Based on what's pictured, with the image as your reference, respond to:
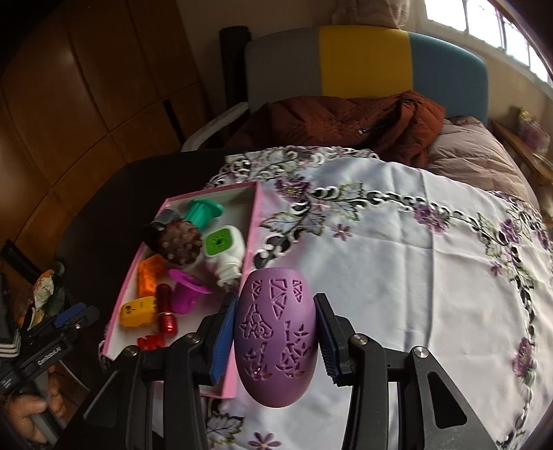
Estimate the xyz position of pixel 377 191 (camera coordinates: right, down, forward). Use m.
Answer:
(0.164, -0.081, 0.308)

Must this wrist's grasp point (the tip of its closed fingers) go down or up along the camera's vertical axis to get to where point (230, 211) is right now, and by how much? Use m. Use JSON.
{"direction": "up", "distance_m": 0.086}

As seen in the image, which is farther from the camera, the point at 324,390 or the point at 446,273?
the point at 446,273

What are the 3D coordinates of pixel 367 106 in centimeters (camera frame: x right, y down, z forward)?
(30.4, -44.8, 54.9)

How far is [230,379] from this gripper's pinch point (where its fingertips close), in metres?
0.100

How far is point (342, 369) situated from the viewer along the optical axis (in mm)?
66

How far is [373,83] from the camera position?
1.917 ft

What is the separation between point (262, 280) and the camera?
0.107 meters

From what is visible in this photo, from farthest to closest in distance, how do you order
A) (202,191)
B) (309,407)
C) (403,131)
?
(403,131) → (202,191) → (309,407)

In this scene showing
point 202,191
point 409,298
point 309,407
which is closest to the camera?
point 309,407

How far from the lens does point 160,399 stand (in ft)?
0.542

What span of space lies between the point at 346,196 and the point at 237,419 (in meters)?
0.325

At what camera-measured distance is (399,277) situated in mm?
217

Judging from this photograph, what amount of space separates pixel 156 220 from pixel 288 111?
1.969 ft

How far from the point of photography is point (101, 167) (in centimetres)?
69.8

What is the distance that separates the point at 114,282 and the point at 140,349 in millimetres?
327

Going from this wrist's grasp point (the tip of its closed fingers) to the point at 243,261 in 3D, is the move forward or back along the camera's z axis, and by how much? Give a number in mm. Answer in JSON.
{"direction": "forward", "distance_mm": 102}

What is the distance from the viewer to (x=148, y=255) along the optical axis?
0.991 feet

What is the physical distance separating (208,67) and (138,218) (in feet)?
4.128

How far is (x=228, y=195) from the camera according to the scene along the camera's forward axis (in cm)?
34.2

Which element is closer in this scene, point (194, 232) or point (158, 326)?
point (158, 326)

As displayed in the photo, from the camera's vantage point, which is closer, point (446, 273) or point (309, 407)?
point (309, 407)

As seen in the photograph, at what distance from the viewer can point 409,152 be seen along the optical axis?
1.482 ft

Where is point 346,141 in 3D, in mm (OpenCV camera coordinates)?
(195, -277, 515)

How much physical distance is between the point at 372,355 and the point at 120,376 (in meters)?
0.094

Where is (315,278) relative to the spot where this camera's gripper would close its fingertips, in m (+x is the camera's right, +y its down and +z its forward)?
(0.044, 0.005, 0.107)
